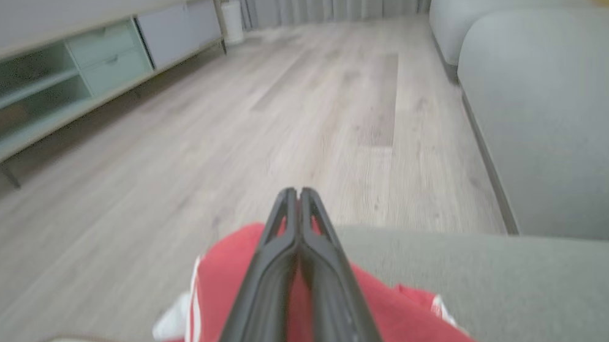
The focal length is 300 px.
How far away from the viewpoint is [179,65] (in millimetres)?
2592

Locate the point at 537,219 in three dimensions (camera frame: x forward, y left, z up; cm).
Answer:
(53.6, -42.1, -8.7)

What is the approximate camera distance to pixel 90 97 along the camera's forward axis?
1.544 meters

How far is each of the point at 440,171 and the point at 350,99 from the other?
69.1 centimetres

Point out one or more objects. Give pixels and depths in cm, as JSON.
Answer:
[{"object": "low pale cabinet", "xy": [28, 92], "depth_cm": 127.5}]

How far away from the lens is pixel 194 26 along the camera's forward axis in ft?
7.355

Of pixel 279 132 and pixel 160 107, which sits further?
pixel 160 107

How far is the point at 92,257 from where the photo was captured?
848mm

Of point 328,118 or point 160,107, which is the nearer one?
point 328,118

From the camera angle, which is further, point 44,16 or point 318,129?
point 44,16

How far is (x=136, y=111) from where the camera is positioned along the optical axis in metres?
1.805

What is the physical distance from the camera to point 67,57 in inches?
56.31

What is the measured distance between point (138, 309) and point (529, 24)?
1353 millimetres

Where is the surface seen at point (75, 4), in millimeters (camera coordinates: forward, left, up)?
(1697, 1352, 989)

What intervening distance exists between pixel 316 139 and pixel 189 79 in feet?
4.707

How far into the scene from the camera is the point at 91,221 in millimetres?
988

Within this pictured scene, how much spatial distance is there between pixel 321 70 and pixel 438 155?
45.73 inches

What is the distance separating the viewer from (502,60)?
82.3 cm
